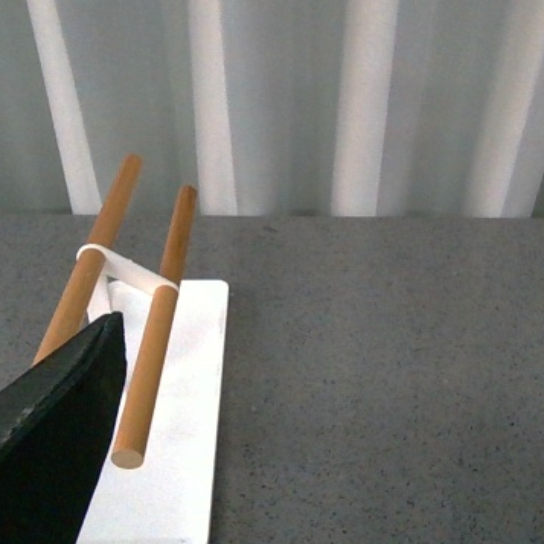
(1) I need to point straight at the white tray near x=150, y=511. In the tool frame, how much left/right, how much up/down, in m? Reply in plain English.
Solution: The sideways and vertical offset from the gripper's axis to the white tray near x=150, y=511 is 0.107 m to the left and 0.269 m down.
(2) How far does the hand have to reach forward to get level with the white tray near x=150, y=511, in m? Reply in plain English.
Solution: Only counting the approach direction, the white tray near x=150, y=511 is forward of the fingertip plane by 0.148 m.
